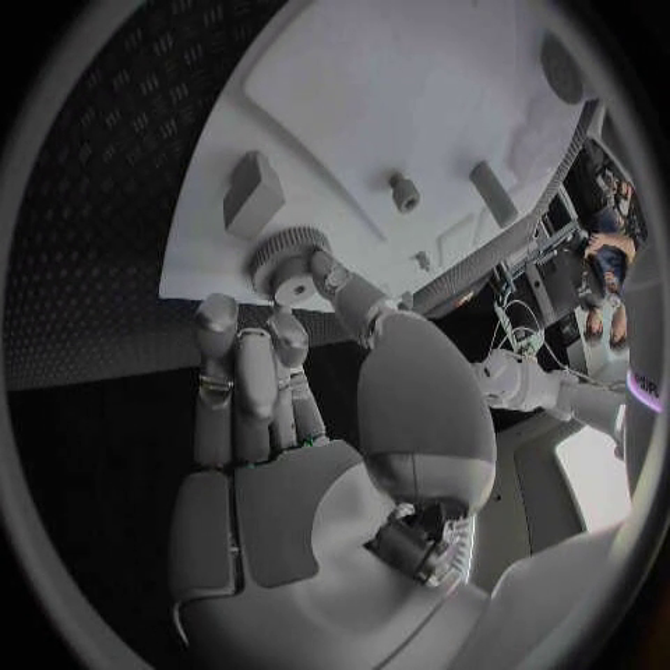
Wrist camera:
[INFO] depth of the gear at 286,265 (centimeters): 11
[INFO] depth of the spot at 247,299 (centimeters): 15
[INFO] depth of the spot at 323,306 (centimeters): 23
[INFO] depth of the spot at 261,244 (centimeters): 11
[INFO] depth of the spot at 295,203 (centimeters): 9
